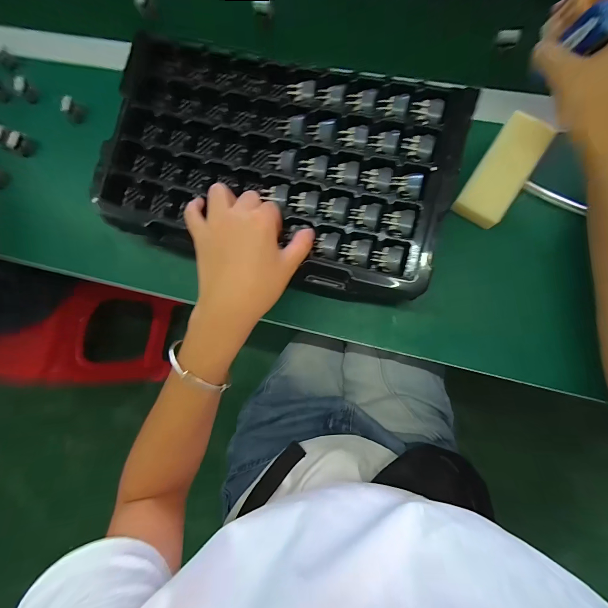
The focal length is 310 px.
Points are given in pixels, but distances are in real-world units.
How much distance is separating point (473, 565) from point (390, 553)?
0.178 feet

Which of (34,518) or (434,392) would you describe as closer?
(434,392)

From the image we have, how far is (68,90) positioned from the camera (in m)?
0.446

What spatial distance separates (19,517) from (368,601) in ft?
5.042

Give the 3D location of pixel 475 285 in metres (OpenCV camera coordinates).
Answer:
(0.210, -0.022, 0.374)

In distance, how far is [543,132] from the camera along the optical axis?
32.2cm

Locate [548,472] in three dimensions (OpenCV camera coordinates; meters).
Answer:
(0.384, 0.265, 0.482)

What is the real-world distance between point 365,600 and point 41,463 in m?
1.440

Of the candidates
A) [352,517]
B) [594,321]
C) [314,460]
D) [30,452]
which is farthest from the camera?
[30,452]

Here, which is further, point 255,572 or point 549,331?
point 549,331

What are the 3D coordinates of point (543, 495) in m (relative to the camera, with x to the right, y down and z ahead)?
(0.377, 0.301, 0.483)

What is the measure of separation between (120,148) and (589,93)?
465mm

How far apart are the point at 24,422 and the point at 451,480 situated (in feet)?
4.507

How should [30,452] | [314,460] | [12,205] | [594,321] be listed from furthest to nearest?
[30,452]
[12,205]
[314,460]
[594,321]

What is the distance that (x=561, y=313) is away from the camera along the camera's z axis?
0.324 metres

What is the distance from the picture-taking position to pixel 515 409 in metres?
0.532

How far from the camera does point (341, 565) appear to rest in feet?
0.690

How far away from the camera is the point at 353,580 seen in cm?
20.1

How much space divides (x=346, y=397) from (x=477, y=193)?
0.343 metres

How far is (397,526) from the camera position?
0.247m

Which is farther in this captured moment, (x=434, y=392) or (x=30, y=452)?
(x=30, y=452)

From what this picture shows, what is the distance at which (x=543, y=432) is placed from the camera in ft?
1.628

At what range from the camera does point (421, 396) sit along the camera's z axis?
1.502 ft
